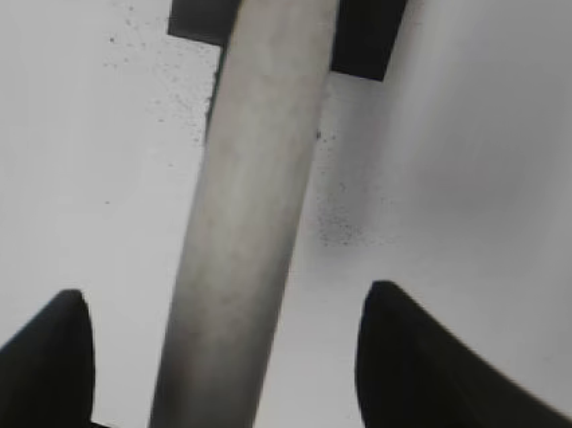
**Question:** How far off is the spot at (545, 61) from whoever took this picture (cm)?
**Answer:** 23.3

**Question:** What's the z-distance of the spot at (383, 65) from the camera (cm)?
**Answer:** 23.1

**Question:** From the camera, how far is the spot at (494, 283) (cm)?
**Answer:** 26.9

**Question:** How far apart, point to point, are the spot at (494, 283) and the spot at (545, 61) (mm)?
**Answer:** 88

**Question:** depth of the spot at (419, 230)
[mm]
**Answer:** 260

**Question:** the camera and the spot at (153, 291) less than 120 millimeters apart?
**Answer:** nope

